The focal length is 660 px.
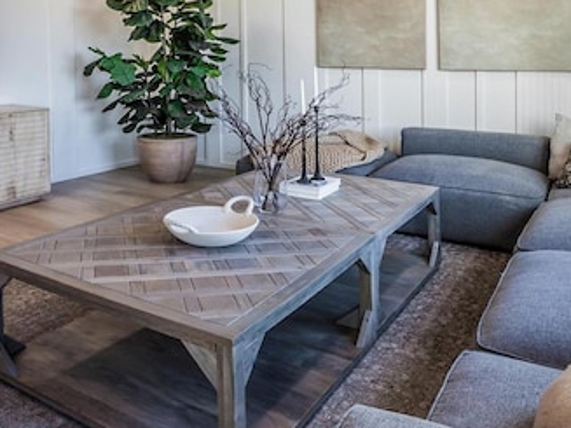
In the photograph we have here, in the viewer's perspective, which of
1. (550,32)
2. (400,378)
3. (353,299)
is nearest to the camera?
(400,378)

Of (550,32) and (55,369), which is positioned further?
(550,32)

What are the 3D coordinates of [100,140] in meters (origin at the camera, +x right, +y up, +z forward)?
(-1.83, 0.73, 6.31)

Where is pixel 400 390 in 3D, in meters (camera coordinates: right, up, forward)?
(0.39, -0.60, 2.31)

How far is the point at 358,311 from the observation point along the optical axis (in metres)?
2.73

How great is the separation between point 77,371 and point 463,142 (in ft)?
11.2

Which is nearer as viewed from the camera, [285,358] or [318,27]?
[285,358]

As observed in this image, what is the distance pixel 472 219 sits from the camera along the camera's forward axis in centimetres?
404

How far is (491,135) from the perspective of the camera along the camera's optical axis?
480 cm

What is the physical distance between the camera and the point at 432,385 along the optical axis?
235 centimetres

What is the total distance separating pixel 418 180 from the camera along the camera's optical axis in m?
4.25

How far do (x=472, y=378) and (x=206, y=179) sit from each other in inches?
186

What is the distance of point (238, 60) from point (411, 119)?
1831 millimetres

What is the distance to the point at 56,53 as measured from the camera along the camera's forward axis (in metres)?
5.64

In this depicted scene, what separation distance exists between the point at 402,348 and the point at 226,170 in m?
4.18

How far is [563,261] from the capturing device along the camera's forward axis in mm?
2488

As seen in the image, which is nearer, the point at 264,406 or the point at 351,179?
the point at 264,406

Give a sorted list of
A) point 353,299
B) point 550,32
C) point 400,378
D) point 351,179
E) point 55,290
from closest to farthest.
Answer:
point 55,290 → point 400,378 → point 353,299 → point 351,179 → point 550,32

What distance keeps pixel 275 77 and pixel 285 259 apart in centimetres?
426

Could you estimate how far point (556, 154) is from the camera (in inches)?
176

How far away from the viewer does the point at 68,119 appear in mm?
5895

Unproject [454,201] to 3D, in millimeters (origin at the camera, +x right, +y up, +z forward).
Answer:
(991, 72, 4077)

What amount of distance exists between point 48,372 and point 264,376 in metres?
0.77
